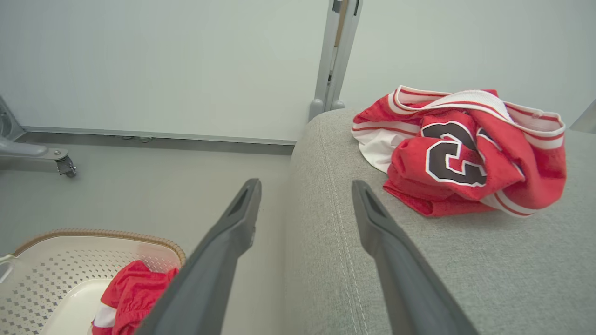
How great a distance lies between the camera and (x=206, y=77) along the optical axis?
0.64 metres

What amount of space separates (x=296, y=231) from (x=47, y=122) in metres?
0.91

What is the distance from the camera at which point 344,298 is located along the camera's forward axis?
0.643 feet

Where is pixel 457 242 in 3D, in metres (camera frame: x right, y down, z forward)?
(0.146, 0.069, 0.205)

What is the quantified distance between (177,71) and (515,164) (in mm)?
724

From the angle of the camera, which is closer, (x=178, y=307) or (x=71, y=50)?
(x=178, y=307)

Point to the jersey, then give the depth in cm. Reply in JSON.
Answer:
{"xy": [461, 149], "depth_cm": 20.3}

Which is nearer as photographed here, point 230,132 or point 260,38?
point 260,38

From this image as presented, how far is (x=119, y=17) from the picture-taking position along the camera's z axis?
532 mm

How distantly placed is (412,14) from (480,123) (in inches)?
20.11

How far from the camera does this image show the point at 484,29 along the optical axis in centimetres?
58.3

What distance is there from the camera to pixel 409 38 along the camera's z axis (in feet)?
1.95

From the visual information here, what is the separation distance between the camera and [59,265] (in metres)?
0.40

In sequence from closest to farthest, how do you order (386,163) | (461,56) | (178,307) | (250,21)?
(178,307)
(386,163)
(250,21)
(461,56)

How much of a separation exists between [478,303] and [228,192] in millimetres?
617

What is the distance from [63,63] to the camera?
58.5 cm

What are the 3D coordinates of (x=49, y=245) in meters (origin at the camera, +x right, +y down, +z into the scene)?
(-0.429, 0.136, 0.374)

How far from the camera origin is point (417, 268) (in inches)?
2.55
